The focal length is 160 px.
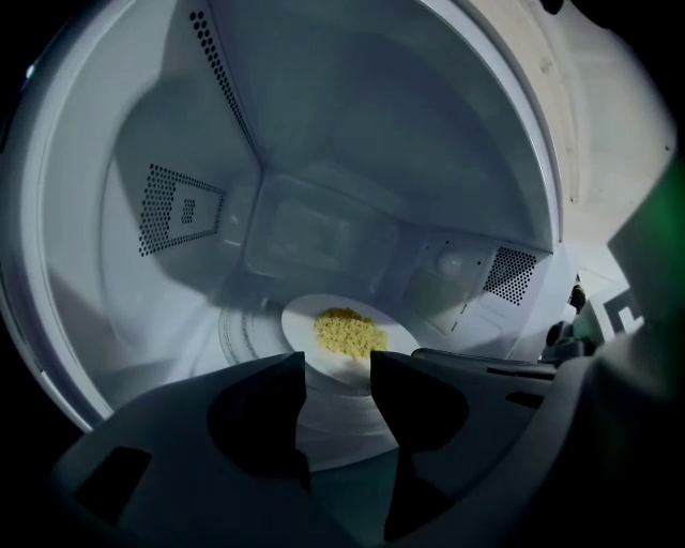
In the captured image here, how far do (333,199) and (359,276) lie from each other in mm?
167

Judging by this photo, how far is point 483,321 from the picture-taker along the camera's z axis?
0.152 meters

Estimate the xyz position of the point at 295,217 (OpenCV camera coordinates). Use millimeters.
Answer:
(-81, -100, 271)

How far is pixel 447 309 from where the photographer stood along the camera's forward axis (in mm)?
197

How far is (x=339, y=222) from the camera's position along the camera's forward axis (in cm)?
29.7

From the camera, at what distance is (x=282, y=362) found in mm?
73

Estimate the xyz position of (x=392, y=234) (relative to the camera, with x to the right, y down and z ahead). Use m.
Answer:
(0.108, -0.084, 0.331)

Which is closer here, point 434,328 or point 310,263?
point 434,328

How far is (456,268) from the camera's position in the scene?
19.8 centimetres

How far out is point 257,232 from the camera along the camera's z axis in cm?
25.3

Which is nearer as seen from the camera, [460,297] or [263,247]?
[460,297]

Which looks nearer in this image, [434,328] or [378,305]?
[434,328]

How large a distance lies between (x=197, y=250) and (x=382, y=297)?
1.044 feet

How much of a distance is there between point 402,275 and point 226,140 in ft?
1.025

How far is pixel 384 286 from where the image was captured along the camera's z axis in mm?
338

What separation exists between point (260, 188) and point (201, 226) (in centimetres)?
12.4

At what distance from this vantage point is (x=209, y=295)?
13.8 centimetres
